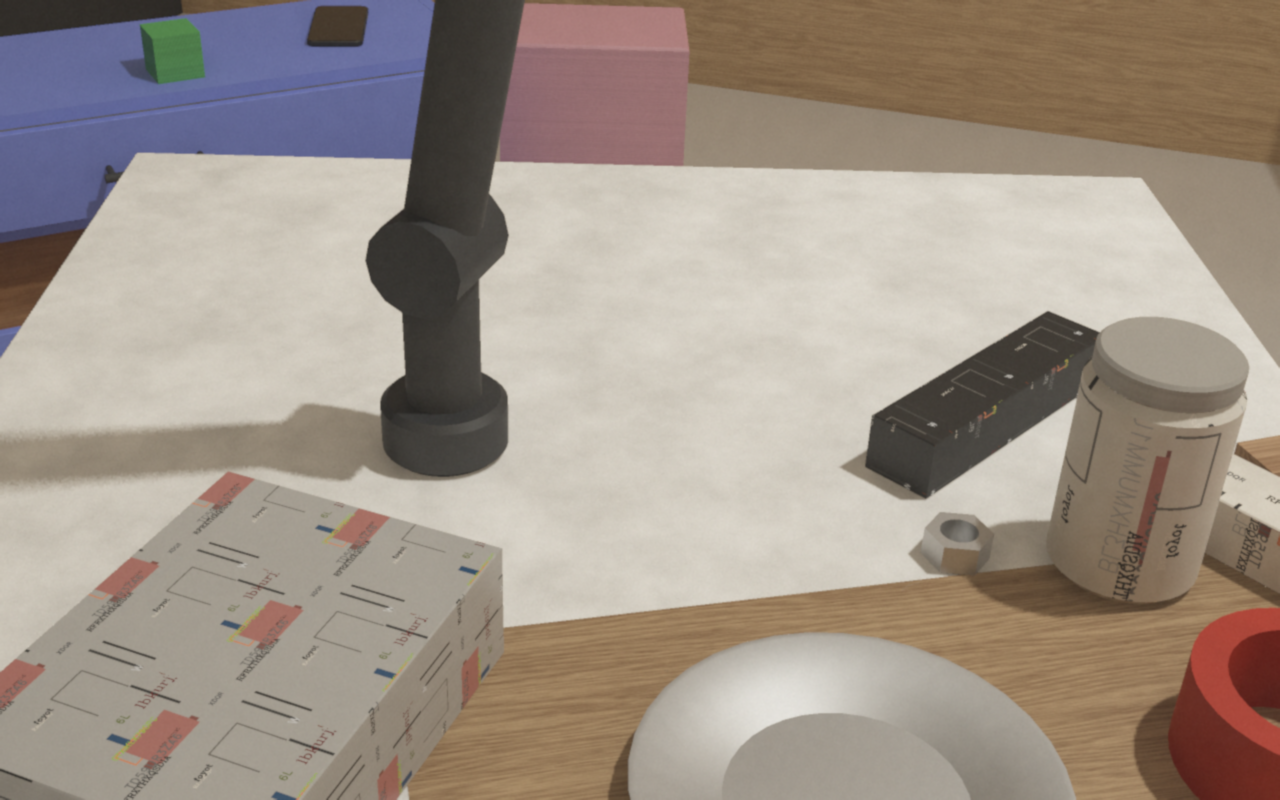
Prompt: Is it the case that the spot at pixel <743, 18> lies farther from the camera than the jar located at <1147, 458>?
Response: Yep

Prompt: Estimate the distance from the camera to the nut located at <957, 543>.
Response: About 80.9 cm

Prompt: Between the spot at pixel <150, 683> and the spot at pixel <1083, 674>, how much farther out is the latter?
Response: About 12.1 cm

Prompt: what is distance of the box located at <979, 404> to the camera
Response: About 89.1 cm

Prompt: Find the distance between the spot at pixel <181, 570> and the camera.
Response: About 69.2 cm

